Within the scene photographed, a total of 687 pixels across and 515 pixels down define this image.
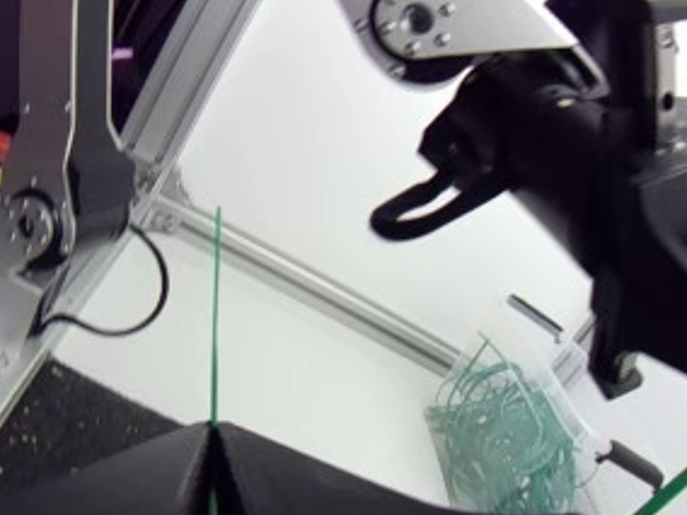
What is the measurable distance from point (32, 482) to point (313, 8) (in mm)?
619

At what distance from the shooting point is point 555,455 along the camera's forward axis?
1.437 ft

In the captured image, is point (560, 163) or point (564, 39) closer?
point (560, 163)

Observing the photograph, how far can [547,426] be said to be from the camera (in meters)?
0.459

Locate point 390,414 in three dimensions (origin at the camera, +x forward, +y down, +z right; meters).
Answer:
(0.624, 0.181, 0.059)

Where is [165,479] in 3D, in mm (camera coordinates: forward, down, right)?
(65, 29, -22)

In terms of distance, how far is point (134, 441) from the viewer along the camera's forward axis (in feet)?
1.136

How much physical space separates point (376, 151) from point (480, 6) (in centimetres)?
52.0

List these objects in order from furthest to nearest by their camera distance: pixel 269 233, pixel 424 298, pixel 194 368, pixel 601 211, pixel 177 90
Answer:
pixel 424 298
pixel 269 233
pixel 177 90
pixel 194 368
pixel 601 211

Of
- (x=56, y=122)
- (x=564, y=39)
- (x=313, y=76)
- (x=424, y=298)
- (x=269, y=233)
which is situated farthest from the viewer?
(x=424, y=298)

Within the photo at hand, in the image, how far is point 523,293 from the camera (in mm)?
825

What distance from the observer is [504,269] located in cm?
80.7

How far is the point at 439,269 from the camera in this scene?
80.1 centimetres

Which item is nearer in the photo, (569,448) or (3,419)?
(3,419)

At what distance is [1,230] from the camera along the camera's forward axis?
28.3cm

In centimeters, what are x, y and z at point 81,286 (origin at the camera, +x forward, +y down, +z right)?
(42.5, 2.3, -21.9)

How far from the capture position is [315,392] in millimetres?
570

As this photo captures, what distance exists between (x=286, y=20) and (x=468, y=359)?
1.560 feet

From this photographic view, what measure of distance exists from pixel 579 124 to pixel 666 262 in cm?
6.0

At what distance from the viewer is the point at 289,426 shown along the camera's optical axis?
488 millimetres

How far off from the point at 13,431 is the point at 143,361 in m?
0.162

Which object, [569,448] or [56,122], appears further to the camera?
[569,448]

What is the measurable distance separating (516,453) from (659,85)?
0.425 m
